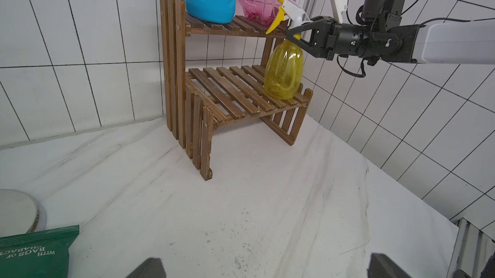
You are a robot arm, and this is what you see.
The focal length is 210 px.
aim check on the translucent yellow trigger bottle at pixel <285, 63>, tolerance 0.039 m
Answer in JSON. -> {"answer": false}
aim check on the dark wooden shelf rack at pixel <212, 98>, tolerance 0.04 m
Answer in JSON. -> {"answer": false}
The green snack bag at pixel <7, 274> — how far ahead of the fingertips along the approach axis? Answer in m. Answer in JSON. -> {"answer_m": 0.087}
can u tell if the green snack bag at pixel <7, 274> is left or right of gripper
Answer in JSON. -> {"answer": "left"}
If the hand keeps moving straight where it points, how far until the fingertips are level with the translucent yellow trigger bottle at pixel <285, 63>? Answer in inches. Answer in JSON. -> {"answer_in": 16.4}
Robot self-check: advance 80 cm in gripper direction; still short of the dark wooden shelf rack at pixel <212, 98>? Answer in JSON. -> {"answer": false}
